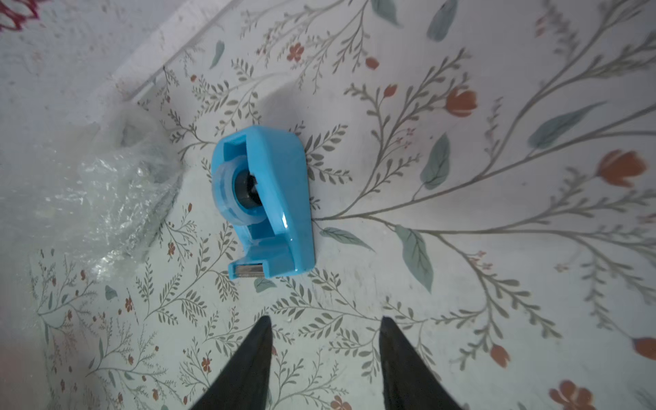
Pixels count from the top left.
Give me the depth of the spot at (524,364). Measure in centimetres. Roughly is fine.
12 cm
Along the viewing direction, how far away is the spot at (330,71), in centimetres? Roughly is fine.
17 cm
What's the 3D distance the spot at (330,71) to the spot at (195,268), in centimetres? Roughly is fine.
21 cm
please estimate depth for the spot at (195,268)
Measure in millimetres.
230 mm
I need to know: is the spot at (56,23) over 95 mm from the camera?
yep
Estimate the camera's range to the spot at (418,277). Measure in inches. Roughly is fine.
6 in
